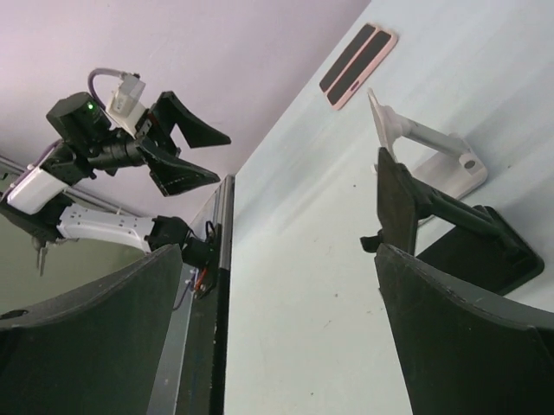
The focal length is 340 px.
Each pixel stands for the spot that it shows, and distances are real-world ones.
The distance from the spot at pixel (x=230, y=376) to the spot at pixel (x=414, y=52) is 54.7 cm.
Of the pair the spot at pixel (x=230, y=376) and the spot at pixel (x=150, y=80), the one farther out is the spot at pixel (x=150, y=80).
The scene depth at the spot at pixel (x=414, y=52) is 48.3 cm.
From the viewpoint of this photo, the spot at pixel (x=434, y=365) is 9.3 cm away.
